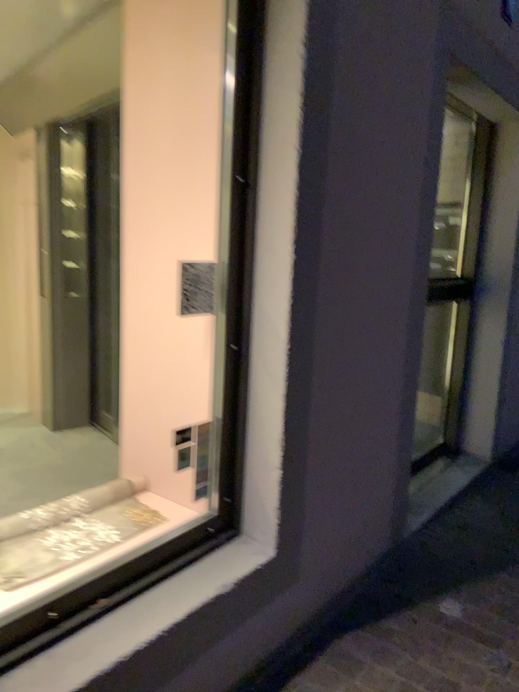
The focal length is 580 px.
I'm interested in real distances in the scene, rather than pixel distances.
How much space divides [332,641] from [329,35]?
6.12 ft

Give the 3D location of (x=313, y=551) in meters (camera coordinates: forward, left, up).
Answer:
(1.91, -0.18, -0.71)

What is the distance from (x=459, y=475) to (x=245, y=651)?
2091 millimetres

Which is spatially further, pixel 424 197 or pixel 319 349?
pixel 424 197

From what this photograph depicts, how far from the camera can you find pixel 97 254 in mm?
4371

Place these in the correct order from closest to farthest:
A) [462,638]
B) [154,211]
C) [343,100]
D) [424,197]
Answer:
[343,100] < [154,211] < [462,638] < [424,197]

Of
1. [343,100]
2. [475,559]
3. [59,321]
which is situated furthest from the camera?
[59,321]

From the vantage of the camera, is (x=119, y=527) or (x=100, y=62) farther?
(x=100, y=62)

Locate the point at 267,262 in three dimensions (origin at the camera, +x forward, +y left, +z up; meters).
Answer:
(1.65, -0.03, 0.22)

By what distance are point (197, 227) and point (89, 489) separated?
97 cm

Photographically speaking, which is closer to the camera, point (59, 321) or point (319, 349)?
point (319, 349)

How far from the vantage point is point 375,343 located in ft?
6.79

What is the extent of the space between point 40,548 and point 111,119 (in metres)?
3.67

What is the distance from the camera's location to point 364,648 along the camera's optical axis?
1.88 metres

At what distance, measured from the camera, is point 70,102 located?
4219mm

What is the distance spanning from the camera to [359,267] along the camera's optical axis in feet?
6.21

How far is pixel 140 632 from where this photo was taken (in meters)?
1.33

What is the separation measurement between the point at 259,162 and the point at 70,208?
3101mm

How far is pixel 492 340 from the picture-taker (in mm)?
3537

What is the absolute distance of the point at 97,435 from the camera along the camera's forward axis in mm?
3959

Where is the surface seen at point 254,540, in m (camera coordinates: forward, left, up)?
(1.78, 0.01, -0.63)

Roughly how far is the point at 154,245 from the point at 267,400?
612mm

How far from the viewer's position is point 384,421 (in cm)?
220
